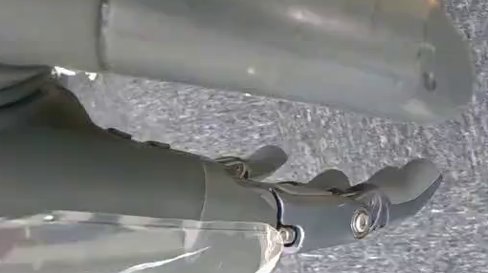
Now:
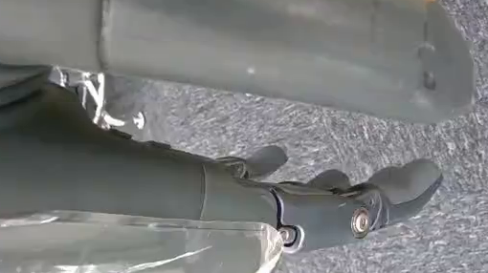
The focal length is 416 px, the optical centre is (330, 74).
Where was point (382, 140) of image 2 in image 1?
[323, 125]
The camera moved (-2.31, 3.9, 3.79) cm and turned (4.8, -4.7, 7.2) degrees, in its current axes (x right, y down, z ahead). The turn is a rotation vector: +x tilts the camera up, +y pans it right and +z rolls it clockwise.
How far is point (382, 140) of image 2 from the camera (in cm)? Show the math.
In image 1: (323, 125)
Lens distortion: small
Without the rotation = (323, 125) rotated by (-4.8, 4.7, -7.2) degrees = (366, 159)
Shift in y = 159 - 140 = 19 px
Pixels from centre = 159 - 74 = 85 px
Depth = (focal length · move down - pixels from centre · move ahead) / shift = (416 · 3.9 - 85 · 3.79) / 19 = (1622.4 - 322.15) / 19 = 1300.25 / 19 = 68.4 cm
